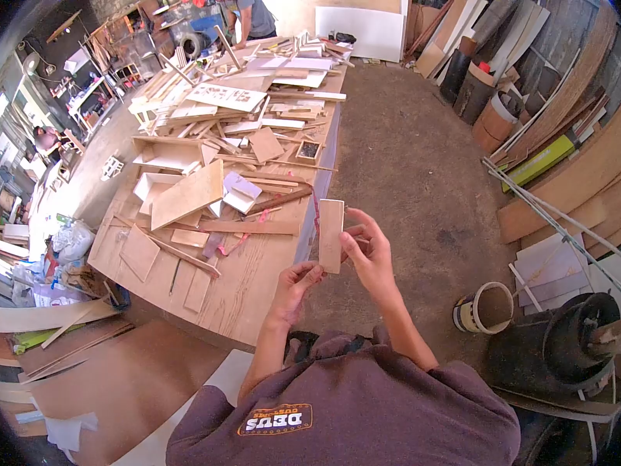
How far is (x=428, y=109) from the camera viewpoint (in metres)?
2.201

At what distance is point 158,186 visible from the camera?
97.6 cm

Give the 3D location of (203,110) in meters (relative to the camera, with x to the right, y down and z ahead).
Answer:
(-0.571, -0.641, 1.052)

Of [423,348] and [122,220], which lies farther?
[122,220]

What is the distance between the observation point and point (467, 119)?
76.95 inches

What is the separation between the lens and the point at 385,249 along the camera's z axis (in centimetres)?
36.6

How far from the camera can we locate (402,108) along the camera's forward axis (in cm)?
224.3

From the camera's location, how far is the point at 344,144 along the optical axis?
2057 millimetres

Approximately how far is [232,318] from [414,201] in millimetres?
1576

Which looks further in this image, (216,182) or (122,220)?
(122,220)

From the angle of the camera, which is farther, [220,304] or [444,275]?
[444,275]

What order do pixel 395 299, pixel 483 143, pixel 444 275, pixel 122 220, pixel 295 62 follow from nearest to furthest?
pixel 395 299
pixel 122 220
pixel 295 62
pixel 444 275
pixel 483 143

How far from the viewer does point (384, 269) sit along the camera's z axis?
1.185 ft

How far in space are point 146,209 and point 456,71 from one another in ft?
10.158

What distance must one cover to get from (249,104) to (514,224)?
216.6 centimetres

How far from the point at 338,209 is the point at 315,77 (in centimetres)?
109.7

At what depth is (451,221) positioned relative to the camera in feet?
5.429

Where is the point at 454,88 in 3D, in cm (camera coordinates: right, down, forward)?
(164.2, -163.4, 197.9)

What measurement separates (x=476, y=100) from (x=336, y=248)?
259.7 cm

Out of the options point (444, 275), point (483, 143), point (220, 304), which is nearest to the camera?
point (220, 304)

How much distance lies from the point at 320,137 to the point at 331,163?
0.883 metres

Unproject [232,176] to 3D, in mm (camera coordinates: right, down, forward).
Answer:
(-350, -252, 1013)

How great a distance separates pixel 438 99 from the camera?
2222mm
